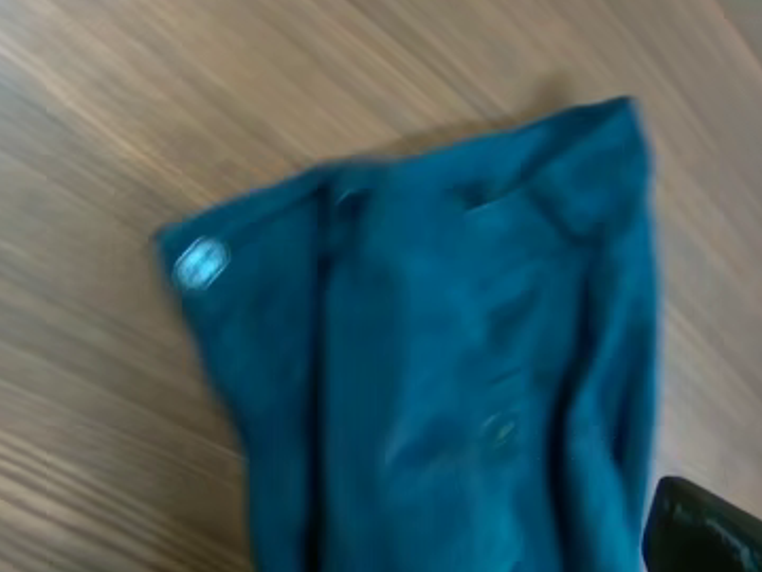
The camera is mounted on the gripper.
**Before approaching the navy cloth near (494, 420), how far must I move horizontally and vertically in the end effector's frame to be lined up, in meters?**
right by 0.095 metres, down by 0.166 metres

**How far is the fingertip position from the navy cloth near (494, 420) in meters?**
0.297 metres

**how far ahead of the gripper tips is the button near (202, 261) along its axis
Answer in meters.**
0.211 metres

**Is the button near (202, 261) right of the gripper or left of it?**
left

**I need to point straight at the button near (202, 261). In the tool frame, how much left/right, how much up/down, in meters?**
left by 0.053 metres, down by 0.064 metres

